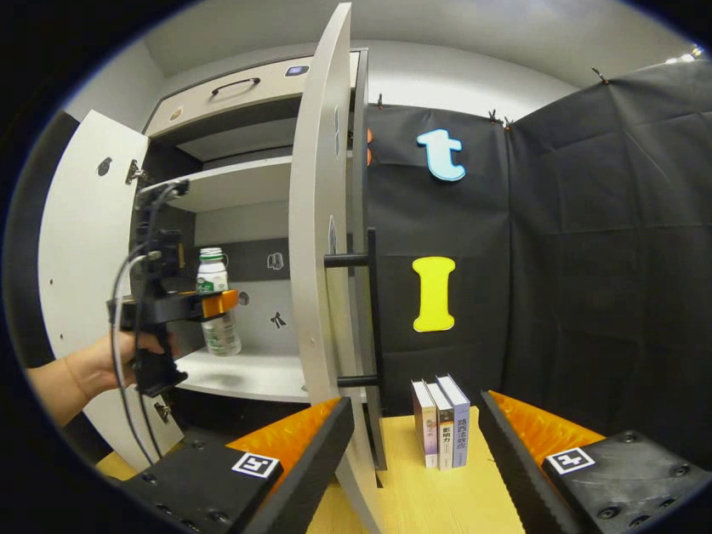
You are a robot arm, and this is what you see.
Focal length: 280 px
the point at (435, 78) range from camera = 1.054 m.
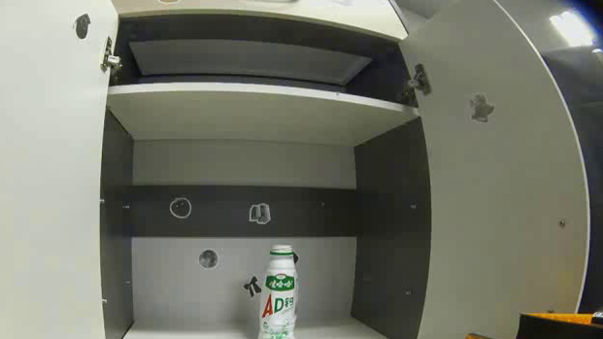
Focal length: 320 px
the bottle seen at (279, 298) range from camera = 0.450 m.
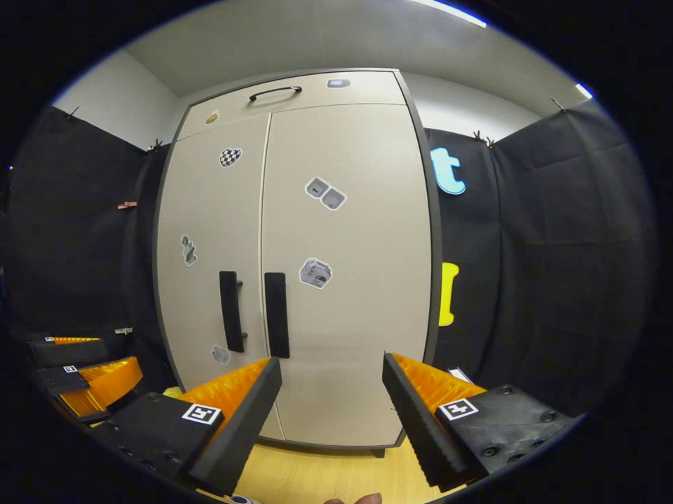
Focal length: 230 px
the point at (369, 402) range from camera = 0.297 m.
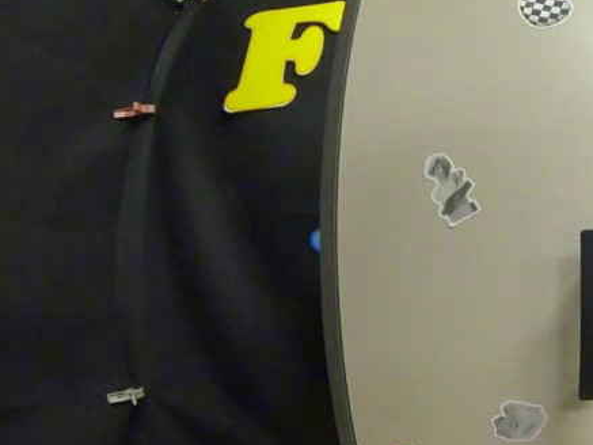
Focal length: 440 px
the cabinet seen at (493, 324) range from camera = 0.295 m.
